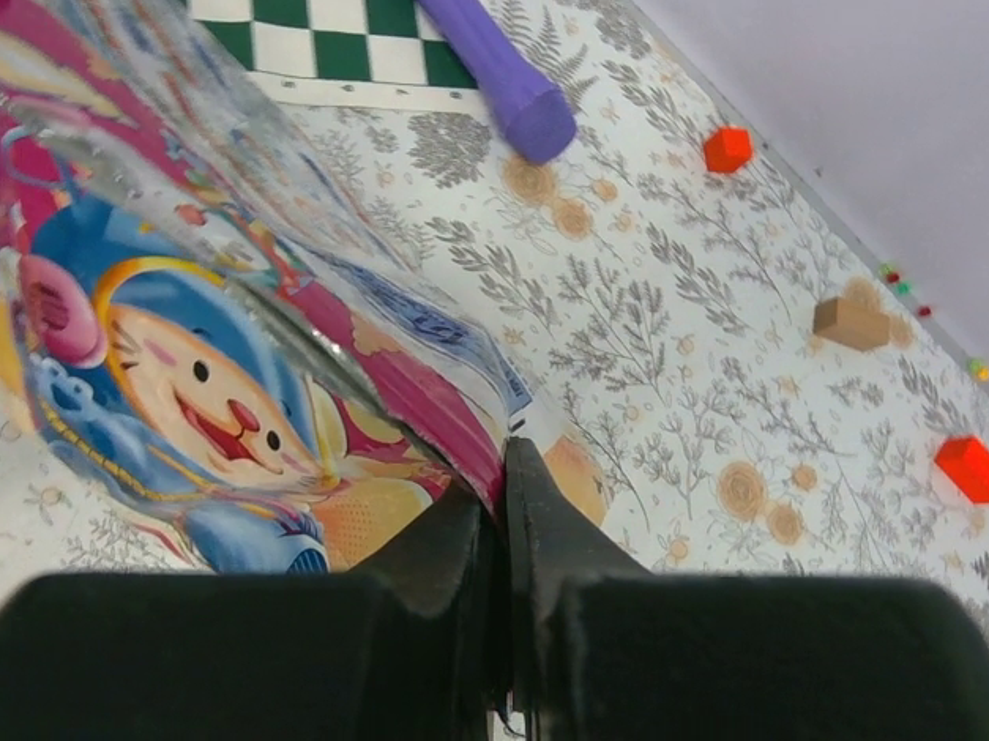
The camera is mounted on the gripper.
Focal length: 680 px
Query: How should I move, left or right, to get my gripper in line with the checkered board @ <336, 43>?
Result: Looks like left.
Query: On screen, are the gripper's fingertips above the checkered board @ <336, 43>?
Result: No.
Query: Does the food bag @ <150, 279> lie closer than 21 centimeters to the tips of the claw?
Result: Yes
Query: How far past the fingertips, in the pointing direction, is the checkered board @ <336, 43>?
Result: 376 millimeters ahead.
